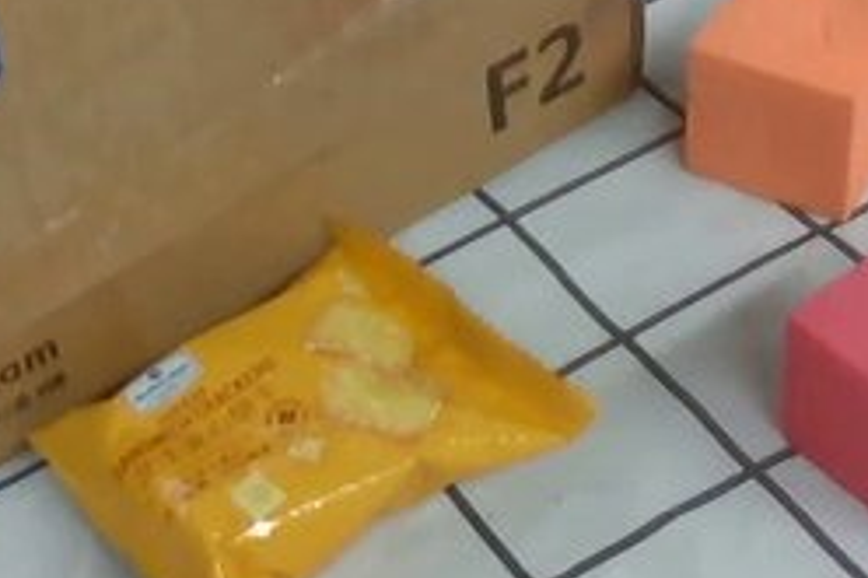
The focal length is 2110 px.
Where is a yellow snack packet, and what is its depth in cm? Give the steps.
Pixel: (351, 401)
Edges: (128, 560), (478, 315)
Apparent size = √((478 − 128)² + (560 − 315)²) = 427 px
Physical size ≈ 8.0 cm
Depth = focal length × physical size ÷ apparent size = 2110 × 8.0 ÷ 427 = 39.5 cm
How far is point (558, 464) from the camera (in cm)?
39.5
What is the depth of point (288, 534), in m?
0.369
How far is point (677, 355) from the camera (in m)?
0.407
